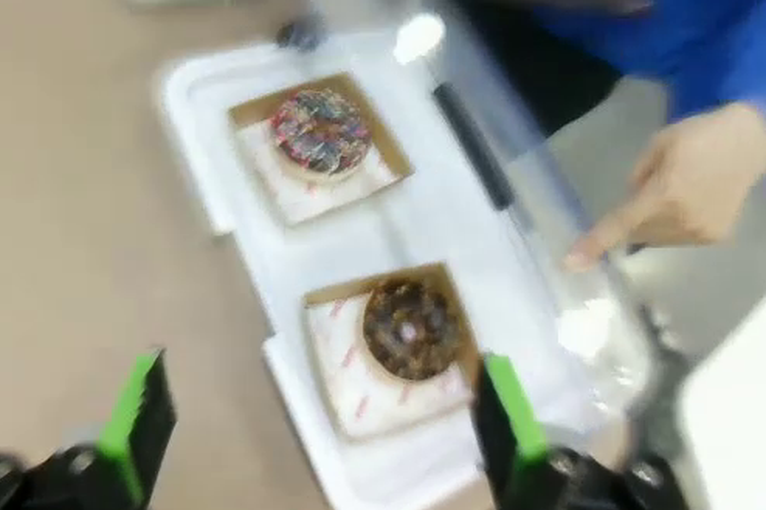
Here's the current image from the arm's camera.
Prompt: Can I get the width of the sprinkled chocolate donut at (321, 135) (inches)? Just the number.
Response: 3.6

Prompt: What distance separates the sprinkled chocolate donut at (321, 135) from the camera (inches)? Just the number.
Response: 20.3

